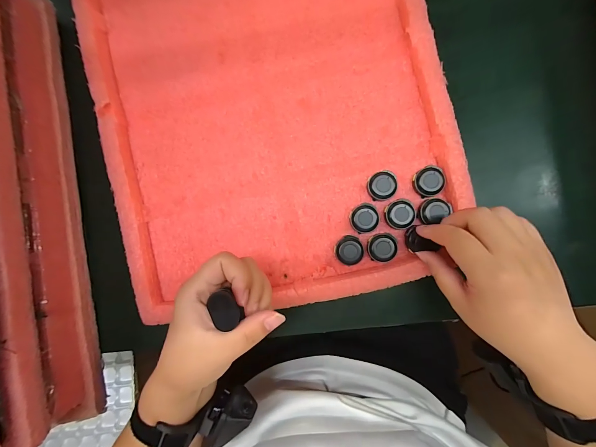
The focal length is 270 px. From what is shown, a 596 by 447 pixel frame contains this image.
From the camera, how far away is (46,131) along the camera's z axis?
294mm

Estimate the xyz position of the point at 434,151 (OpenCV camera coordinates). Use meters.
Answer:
(0.142, -0.074, 0.277)

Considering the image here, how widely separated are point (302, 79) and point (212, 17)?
0.403ft

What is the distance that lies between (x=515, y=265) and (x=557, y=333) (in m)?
0.057

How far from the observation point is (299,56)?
0.291 meters

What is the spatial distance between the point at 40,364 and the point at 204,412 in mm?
163

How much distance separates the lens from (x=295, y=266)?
292 millimetres

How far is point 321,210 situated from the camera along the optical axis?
0.289 m

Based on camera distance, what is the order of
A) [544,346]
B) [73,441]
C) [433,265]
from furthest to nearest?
[73,441] → [433,265] → [544,346]

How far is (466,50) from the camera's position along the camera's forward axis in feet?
0.972

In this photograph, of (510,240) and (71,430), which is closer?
(510,240)

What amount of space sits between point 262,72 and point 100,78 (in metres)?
0.177

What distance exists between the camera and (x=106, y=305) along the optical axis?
33.9 centimetres

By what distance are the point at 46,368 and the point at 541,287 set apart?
1.462 feet

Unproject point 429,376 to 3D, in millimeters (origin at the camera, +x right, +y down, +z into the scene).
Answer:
(178, 206, 360)

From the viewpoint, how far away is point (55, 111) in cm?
30.6

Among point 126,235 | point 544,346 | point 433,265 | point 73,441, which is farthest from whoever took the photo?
point 73,441

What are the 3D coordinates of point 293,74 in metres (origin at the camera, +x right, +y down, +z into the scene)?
(-0.005, -0.164, 0.293)

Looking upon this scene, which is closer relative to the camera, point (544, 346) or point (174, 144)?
point (544, 346)

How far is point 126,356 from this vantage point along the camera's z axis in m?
0.360

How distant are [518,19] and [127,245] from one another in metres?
0.493

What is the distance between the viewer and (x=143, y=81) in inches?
11.88

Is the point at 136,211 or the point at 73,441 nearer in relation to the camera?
the point at 136,211
